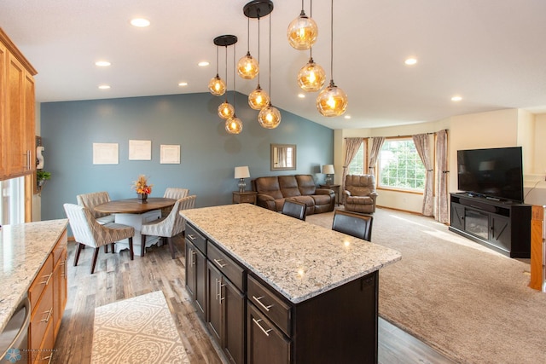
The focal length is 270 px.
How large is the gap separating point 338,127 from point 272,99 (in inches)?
110

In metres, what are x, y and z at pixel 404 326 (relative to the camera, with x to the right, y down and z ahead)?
(1.16, 1.28, 2.38)

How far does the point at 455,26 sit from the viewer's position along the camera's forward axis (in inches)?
105

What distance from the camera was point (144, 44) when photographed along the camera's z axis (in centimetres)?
290

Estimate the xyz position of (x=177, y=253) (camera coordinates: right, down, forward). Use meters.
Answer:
(-1.53, 1.14, 4.29)

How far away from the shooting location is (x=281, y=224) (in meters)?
2.39

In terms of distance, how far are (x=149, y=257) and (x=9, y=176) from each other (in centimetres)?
261

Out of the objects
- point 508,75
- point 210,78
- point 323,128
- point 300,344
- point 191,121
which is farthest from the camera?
point 323,128

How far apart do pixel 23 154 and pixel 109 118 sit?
3.26 meters

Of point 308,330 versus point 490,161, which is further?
point 490,161

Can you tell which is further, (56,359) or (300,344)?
(56,359)

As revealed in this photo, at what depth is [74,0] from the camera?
75.8 inches

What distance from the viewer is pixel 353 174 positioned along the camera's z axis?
8.16 meters

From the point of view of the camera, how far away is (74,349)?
7.00ft

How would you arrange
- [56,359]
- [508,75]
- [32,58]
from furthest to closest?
[508,75]
[32,58]
[56,359]

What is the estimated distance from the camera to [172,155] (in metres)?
5.64

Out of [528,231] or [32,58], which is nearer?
[32,58]

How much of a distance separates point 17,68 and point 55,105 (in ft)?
10.9

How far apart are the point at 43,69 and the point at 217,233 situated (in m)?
3.03

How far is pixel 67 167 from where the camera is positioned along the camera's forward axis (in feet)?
15.6

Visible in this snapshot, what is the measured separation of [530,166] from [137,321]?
22.4 feet

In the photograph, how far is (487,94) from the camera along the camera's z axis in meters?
4.24

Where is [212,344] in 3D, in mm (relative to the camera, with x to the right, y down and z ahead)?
(-497, 1327, 2195)
